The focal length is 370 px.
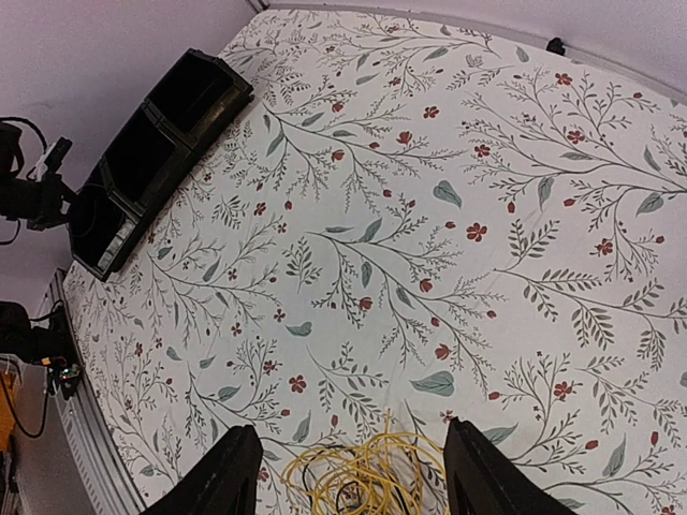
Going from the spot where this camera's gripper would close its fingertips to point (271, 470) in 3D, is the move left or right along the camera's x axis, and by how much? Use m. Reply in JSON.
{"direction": "left", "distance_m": 0.068}

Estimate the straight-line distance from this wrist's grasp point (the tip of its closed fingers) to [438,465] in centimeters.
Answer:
18.7

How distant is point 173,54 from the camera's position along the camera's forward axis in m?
0.609

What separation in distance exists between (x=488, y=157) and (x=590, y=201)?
3.92 inches

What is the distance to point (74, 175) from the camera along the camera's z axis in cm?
58.8

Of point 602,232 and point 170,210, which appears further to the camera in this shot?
point 170,210

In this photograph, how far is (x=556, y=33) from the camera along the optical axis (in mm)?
317

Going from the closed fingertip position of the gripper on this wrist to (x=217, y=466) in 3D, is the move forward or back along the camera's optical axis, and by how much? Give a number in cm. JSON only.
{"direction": "back", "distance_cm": 2.3}

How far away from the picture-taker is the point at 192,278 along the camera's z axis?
16.33 inches

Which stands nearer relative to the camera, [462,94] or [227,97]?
[462,94]

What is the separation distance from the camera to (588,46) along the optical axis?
0.297 m

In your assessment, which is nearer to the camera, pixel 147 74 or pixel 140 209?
pixel 140 209

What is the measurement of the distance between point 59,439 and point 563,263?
773mm

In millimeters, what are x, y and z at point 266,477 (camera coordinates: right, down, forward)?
(-72, 204, 287)

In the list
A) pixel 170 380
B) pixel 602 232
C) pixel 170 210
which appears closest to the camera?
pixel 602 232

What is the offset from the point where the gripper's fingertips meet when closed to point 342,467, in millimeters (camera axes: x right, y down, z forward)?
(-3, 119, 169)

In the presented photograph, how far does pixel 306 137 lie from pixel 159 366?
1.074 feet

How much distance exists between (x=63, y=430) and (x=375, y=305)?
59.3 cm

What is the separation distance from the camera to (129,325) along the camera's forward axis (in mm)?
446

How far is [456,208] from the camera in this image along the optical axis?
0.988 feet

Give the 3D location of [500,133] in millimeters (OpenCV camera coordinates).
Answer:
(144, -113, 306)

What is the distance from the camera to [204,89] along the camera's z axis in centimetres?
56.3

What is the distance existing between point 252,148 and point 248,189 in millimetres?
64

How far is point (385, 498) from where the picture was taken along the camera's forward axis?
0.236m

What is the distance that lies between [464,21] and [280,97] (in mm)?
266

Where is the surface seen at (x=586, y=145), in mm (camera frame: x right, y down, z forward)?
(213, -97, 265)

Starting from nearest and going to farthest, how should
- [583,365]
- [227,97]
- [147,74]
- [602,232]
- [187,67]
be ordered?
[583,365] < [602,232] < [227,97] < [187,67] < [147,74]
